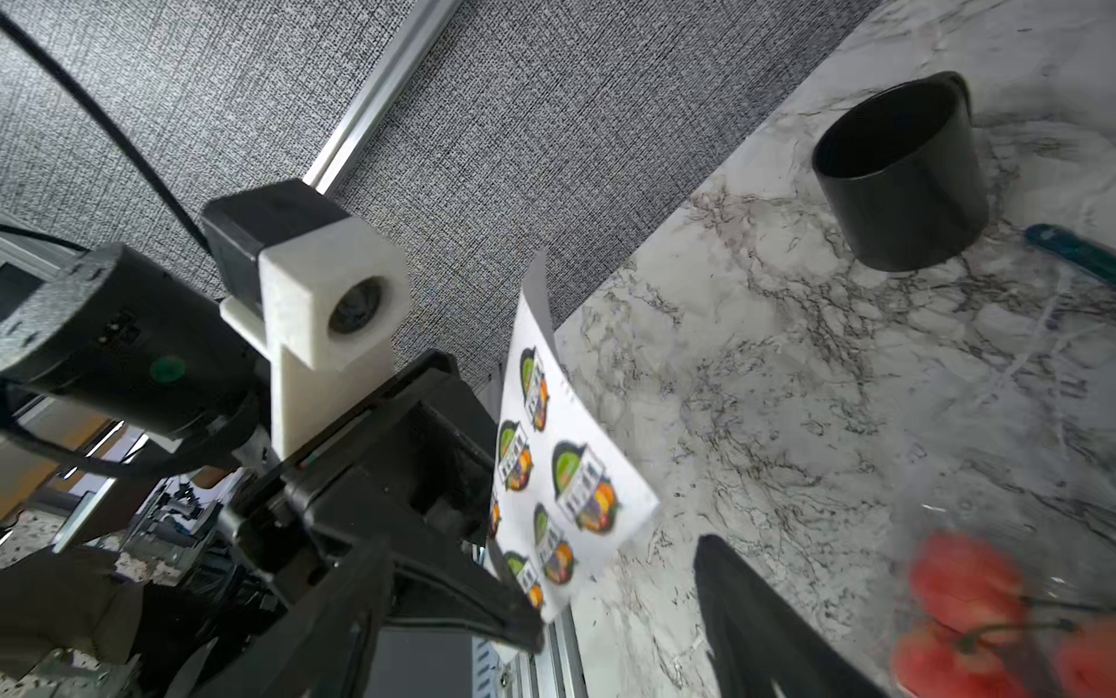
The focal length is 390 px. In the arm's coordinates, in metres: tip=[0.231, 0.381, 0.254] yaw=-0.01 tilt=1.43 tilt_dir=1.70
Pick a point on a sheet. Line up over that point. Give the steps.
Sheet: at (561, 483)
Going straight down, the gripper lands at: (558, 568)
Error right in the picture ≈ 0.014 m
Error up in the picture ≈ 0.008 m
Picture right, in the arm's axes = (cos(yaw), sin(yaw)) = (cos(-0.01), sin(-0.01)) = (1.000, -0.010)
Picture up, in the arm's axes = (-sin(yaw), cos(yaw)) = (0.010, 1.000)
Move = error right × picture right + error up × picture up = 0.014 × (1.000, -0.010) + 0.008 × (0.010, 1.000) = (0.014, 0.008) m
New position = tip + move = (0.231, 0.381) + (0.014, 0.008) = (0.245, 0.389) m
Distance to move = √(0.014² + 0.008²) = 0.016 m
Lined up before moving (within 0.02 m)? 0.016 < 0.02, so yes
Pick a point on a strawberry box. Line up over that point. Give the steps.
Strawberry box: at (966, 598)
Going straight down, the gripper lands at: (558, 568)
Error right in the picture ≈ 0.072 m
Error up in the picture ≈ 0.031 m (as if seen from straight overhead; perspective puts the point's pixel below the landing spot)
Picture right, in the arm's axes = (cos(yaw), sin(yaw)) = (cos(-0.01), sin(-0.01)) = (1.000, -0.010)
Picture up, in the arm's axes = (-sin(yaw), cos(yaw)) = (0.010, 1.000)
Move = error right × picture right + error up × picture up = 0.072 × (1.000, -0.010) + 0.031 × (0.010, 1.000) = (0.072, 0.030) m
New position = tip + move = (0.231, 0.381) + (0.072, 0.030) = (0.303, 0.411) m
Distance to move = √(0.072² + 0.030²) = 0.078 m
Lined up before moving (within 0.02 m)? 0.078 ≥ 0.02, so no
